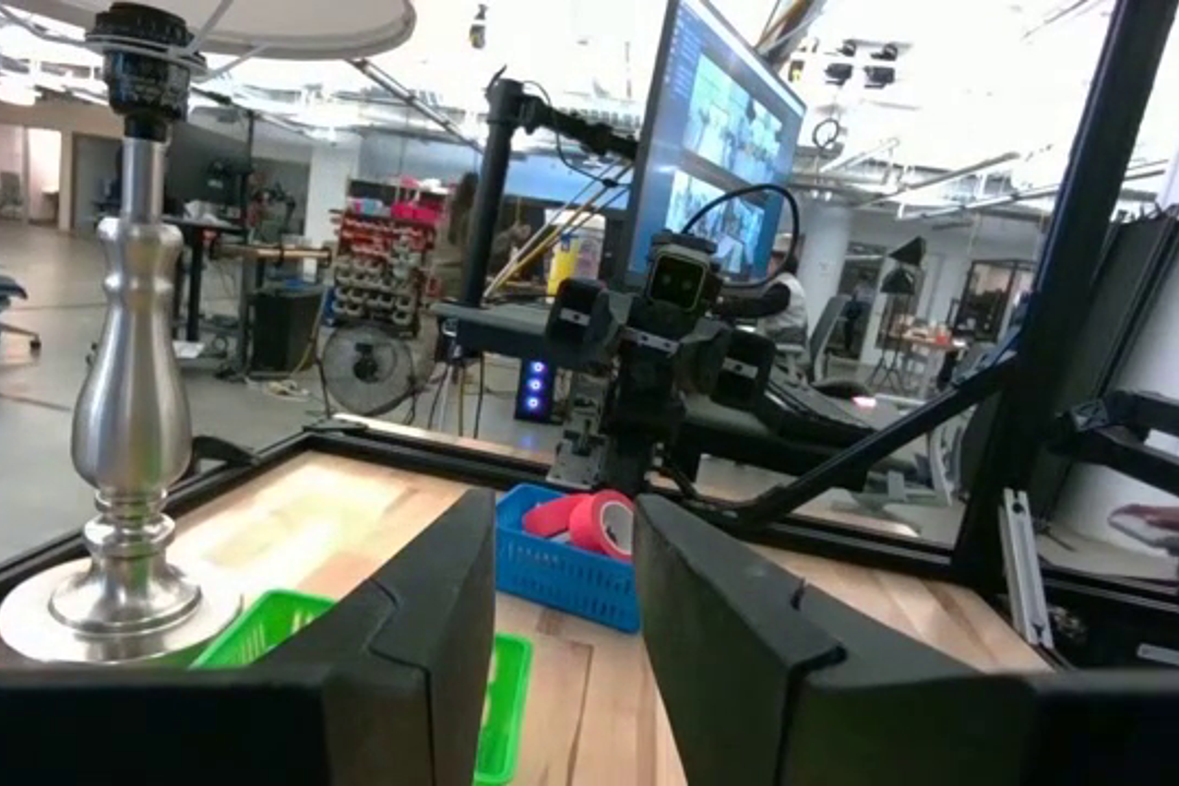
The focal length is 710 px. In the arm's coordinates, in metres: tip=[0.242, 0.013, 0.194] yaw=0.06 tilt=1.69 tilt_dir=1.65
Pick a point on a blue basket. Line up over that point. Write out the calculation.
Blue basket: at (555, 575)
Going straight down, the gripper lands: below the picture
Gap right in the picture ≈ 0.054 m
Gap up in the picture ≈ 0.363 m
Picture right, in the arm's axes = (cos(yaw), sin(yaw)) = (cos(0.06), sin(0.06)) = (0.998, 0.060)
Picture up, in the arm's axes = (-sin(yaw), cos(yaw)) = (-0.060, 0.998)
Move = gap right × picture right + gap up × picture up = 0.054 × (0.998, 0.060) + 0.363 × (-0.060, 0.998) = (0.032, 0.366) m
New position = tip + move = (0.242, 0.013) + (0.032, 0.366) = (0.274, 0.379) m
Length of the move = √(0.032² + 0.366²) = 0.367 m
Lined up already (within 0.02 m)? 0.367 ≥ 0.02, so no
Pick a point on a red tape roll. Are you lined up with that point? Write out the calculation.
Red tape roll: at (605, 514)
Going straight down, the gripper lands: below the picture
Gap right in the picture ≈ 0.087 m
Gap up in the picture ≈ 0.390 m
Picture right, in the arm's axes = (cos(yaw), sin(yaw)) = (cos(0.06), sin(0.06)) = (0.998, 0.060)
Picture up, in the arm's axes = (-sin(yaw), cos(yaw)) = (-0.060, 0.998)
Move = gap right × picture right + gap up × picture up = 0.087 × (0.998, 0.060) + 0.390 × (-0.060, 0.998) = (0.063, 0.394) m
New position = tip + move = (0.242, 0.013) + (0.063, 0.394) = (0.305, 0.407) m
Length of the move = √(0.063² + 0.394²) = 0.399 m
Lined up (within 0.02 m)? 0.399 ≥ 0.02, so no
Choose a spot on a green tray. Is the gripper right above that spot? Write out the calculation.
Green tray: at (284, 610)
Going straight down, the gripper lands: below the picture
Gap right in the picture ≈ -0.104 m
Gap up in the picture ≈ 0.236 m
Picture right, in the arm's axes = (cos(yaw), sin(yaw)) = (cos(0.06), sin(0.06)) = (0.998, 0.060)
Picture up, in the arm's axes = (-sin(yaw), cos(yaw)) = (-0.060, 0.998)
Move = gap right × picture right + gap up × picture up = -0.104 × (0.998, 0.060) + 0.236 × (-0.060, 0.998) = (-0.118, 0.229) m
New position = tip + move = (0.242, 0.013) + (-0.118, 0.229) = (0.124, 0.242) m
Length of the move = √((-0.118)² + 0.229²) = 0.258 m
Lined up (within 0.02 m)? 0.258 ≥ 0.02, so no
